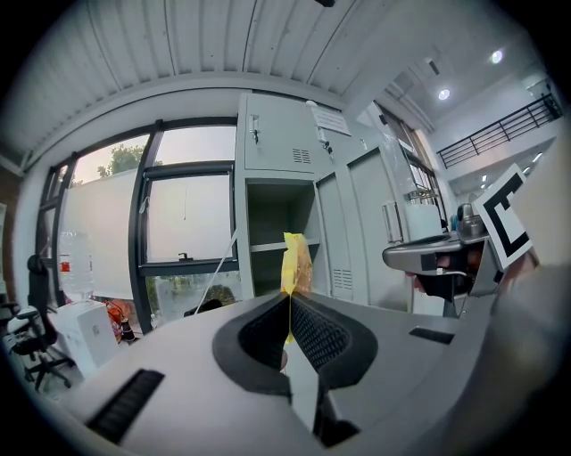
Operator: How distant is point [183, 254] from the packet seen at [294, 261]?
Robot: 113.2 centimetres
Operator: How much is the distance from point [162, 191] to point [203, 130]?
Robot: 78.8 centimetres
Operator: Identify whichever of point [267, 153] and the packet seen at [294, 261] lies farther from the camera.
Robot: point [267, 153]
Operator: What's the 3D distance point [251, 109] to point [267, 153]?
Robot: 24.6 centimetres
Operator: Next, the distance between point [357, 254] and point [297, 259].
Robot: 27.4 centimetres
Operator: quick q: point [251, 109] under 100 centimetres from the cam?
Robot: yes
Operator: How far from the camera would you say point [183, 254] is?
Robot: 89.0 centimetres
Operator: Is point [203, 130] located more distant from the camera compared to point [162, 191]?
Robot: yes
